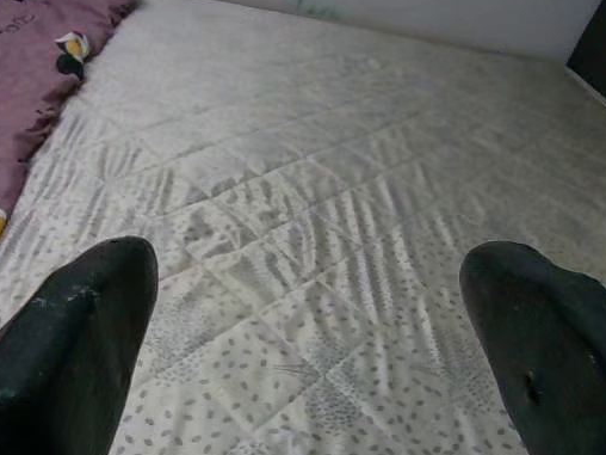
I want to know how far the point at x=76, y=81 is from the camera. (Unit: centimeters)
around 77 centimeters

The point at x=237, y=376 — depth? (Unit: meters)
around 0.45 meters

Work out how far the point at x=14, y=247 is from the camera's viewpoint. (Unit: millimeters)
around 509 millimeters

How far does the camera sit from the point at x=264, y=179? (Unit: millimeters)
around 696 millimeters

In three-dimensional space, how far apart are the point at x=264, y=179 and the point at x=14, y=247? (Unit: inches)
around 13 inches

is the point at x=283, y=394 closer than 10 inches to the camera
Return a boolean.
false

